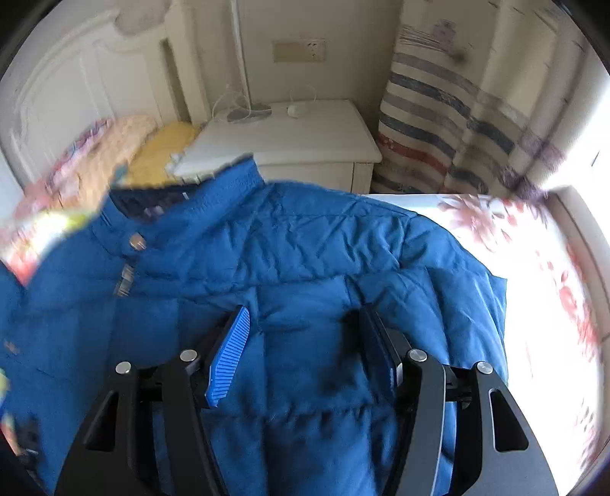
Out of the white nightstand at (290, 134) and point (196, 339), closest to the camera is point (196, 339).
In the real scene, the jacket collar at (198, 202) and point (196, 339) are separated by 10.4 cm, point to point.
The camera sees the jacket collar at (198, 202) at a depth of 16.5 cm.
